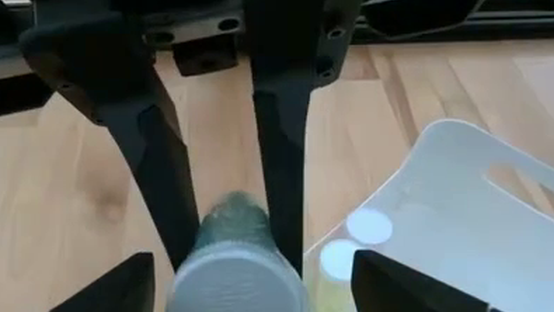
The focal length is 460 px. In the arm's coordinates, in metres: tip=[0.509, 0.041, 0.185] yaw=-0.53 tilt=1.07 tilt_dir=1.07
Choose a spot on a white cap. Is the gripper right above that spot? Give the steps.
White cap: at (234, 305)
Where the gripper would land: (264, 275)
Offset right in the picture ≈ -0.007 m
Offset up in the picture ≈ -0.016 m
Picture right, in the arm's axes = (cos(yaw), sin(yaw)) = (cos(-0.53), sin(-0.53)) = (0.863, -0.506)
Picture up, in the arm's axes = (-sin(yaw), cos(yaw)) = (0.506, 0.863)
Move = offset right × picture right + offset up × picture up = -0.007 × (0.863, -0.506) + (-0.016) × (0.506, 0.863) = (-0.014, -0.010) m
Target = tip + move = (0.509, 0.041) + (-0.014, -0.010) = (0.495, 0.031) m
Distance to move = √((-0.014)² + (-0.010)²) = 0.017 m
Lined up (within 0.02 m)? 0.017 < 0.02, so yes
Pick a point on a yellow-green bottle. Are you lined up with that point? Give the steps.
Yellow-green bottle: at (334, 288)
Where the gripper would land: (264, 275)
Offset right in the picture ≈ 0.049 m
Offset up in the picture ≈ 0.075 m, ignoring height (the point only appears below the landing spot because of the viewpoint)
Picture right, in the arm's axes = (cos(yaw), sin(yaw)) = (cos(-0.53), sin(-0.53)) = (0.863, -0.506)
Picture up, in the arm's axes = (-sin(yaw), cos(yaw)) = (0.506, 0.863)
Move = offset right × picture right + offset up × picture up = 0.049 × (0.863, -0.506) + 0.075 × (0.506, 0.863) = (0.080, 0.040) m
Target = tip + move = (0.509, 0.041) + (0.080, 0.040) = (0.589, 0.081) m
Distance to move = √(0.080² + 0.040²) = 0.089 m
Lined up (within 0.02 m)? 0.089 ≥ 0.02, so no
